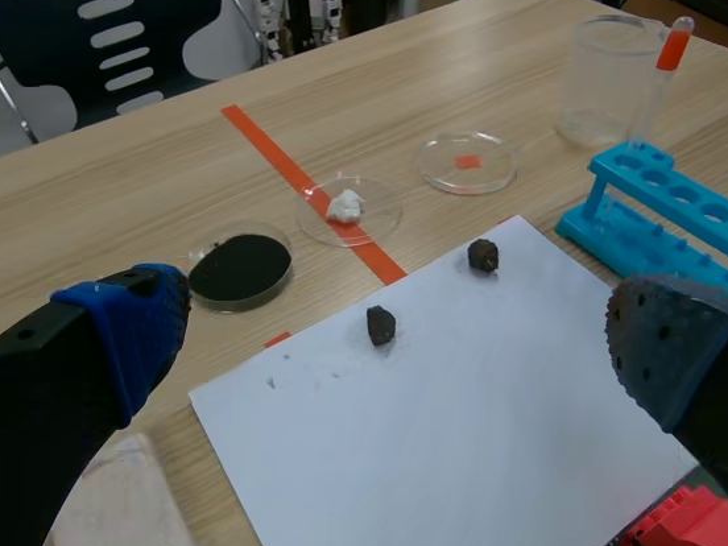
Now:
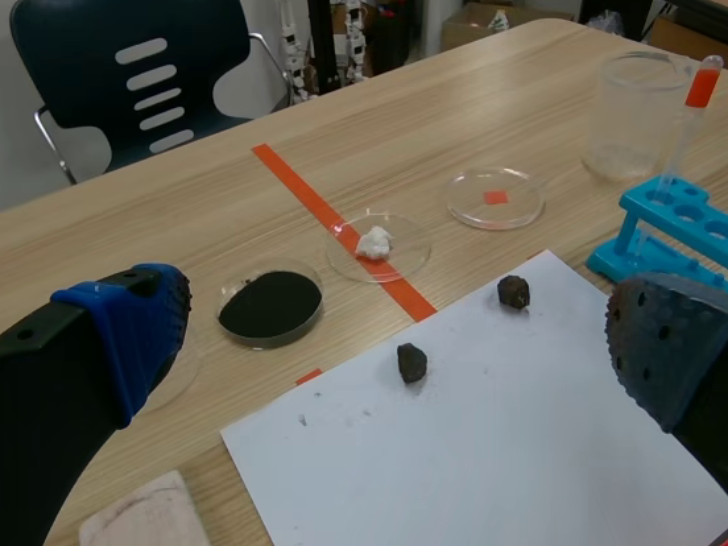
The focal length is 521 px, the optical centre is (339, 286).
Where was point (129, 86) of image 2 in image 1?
[94, 43]
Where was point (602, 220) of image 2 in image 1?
[572, 186]
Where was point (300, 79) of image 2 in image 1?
[274, 42]
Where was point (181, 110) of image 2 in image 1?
[150, 70]
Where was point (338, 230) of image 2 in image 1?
[309, 193]
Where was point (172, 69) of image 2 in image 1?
[139, 26]
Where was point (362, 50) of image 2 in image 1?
[338, 13]
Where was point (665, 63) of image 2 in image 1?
[638, 28]
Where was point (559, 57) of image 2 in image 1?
[536, 21]
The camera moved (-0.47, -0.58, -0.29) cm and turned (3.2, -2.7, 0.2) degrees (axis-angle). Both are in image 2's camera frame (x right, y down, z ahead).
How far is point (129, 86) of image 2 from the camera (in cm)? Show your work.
Match in image 1: (94, 43)
Lens distortion: small
Without the rotation = (94, 43) rotated by (-3.2, 2.7, -0.2) degrees = (128, 83)
Disparity in y = 83 - 86 = -3 px, too small to triangulate
Depth by eye ~ 110.0 cm
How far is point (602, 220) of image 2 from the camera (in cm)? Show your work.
Match in image 1: (572, 186)
Lens distortion: small
Without the rotation = (572, 186) rotated by (-3.2, 2.7, -0.2) degrees = (599, 213)
Disparity in y = 213 - 220 = -7 px, too small to triangulate
Depth by eye ~ 45.9 cm
